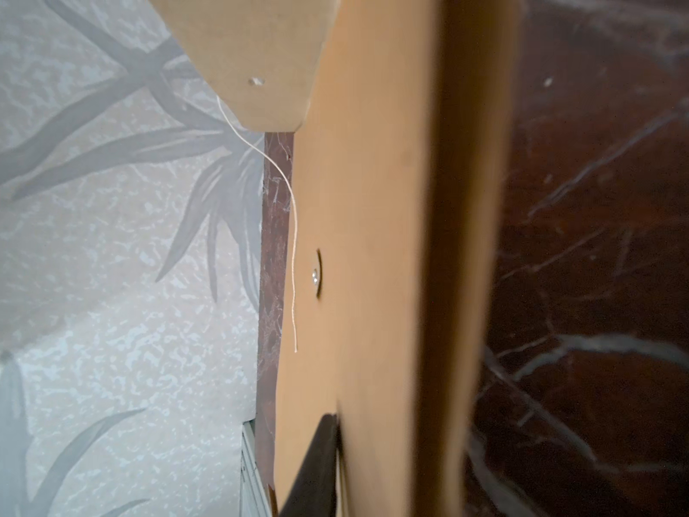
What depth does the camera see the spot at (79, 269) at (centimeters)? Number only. 32.8
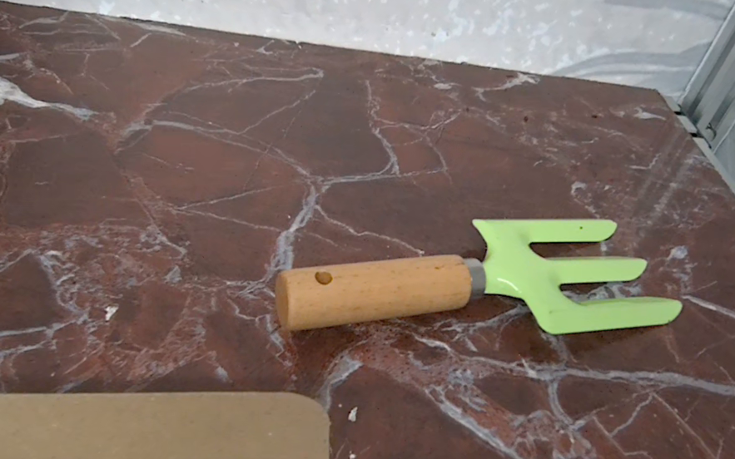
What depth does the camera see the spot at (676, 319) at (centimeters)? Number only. 26.9
